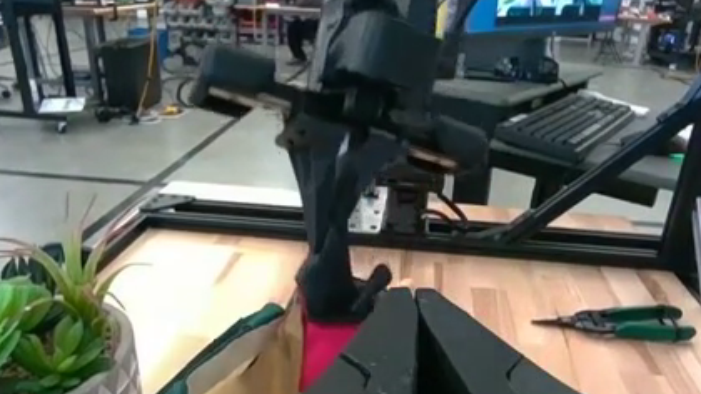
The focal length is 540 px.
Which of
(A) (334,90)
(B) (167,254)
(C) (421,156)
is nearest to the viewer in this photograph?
(A) (334,90)

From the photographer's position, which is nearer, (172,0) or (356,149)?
(356,149)

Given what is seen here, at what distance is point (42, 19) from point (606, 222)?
4229 mm

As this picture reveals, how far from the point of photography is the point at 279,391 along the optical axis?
1.156 feet

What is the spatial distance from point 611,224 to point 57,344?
754 millimetres

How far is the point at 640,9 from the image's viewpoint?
4594 mm

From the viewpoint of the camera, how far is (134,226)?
74.2cm

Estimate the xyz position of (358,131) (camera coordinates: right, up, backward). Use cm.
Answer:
(0.5, 4.1, -34.1)

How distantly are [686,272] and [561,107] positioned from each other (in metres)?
0.53

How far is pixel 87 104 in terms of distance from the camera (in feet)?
12.90

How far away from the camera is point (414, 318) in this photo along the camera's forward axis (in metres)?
0.09

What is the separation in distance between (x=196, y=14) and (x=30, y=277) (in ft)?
17.03

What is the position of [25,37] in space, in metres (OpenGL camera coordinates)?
(-2.154, 1.057, -3.661)

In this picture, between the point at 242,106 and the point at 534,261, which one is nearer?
the point at 242,106

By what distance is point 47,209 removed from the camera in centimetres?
266.5

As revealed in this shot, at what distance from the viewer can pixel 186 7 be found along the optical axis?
5.03m

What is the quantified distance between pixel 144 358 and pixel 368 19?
38.9 centimetres

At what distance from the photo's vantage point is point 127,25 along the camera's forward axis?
447.3 cm

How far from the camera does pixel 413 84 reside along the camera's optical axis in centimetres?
30.3

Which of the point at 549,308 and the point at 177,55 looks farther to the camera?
the point at 177,55

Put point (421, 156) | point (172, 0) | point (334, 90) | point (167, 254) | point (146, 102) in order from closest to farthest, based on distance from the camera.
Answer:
1. point (334, 90)
2. point (421, 156)
3. point (167, 254)
4. point (146, 102)
5. point (172, 0)

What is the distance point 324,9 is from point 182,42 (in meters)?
5.17

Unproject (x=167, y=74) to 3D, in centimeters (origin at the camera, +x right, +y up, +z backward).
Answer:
(-165.0, 110.8, -497.3)
